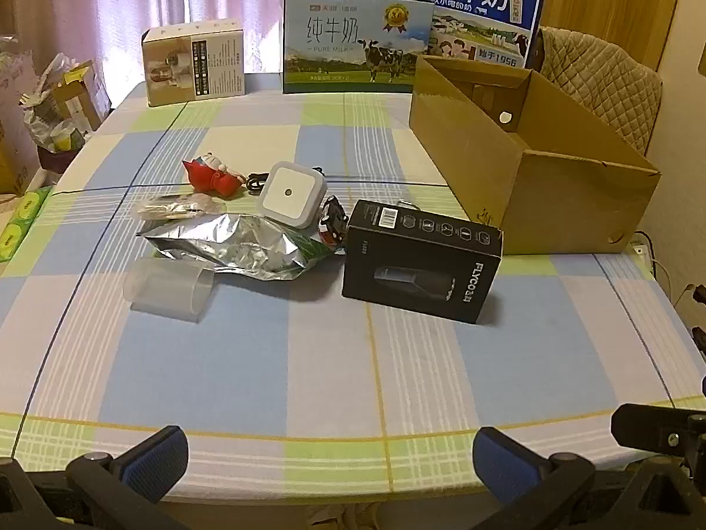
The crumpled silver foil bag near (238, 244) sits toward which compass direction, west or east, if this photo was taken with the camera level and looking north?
west
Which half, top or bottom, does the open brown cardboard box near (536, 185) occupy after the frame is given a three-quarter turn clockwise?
top
